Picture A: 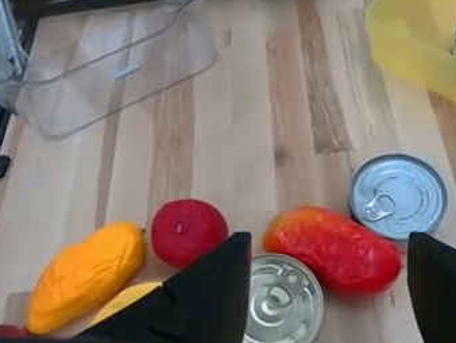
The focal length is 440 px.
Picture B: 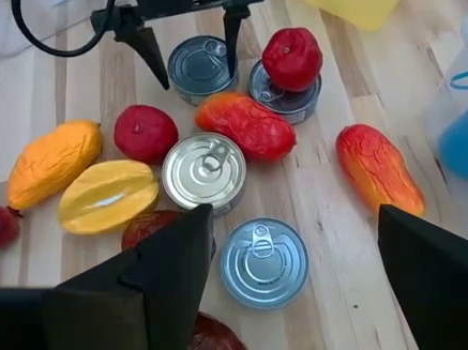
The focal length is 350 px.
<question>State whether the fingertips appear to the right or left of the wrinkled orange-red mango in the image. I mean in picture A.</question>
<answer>Right</answer>
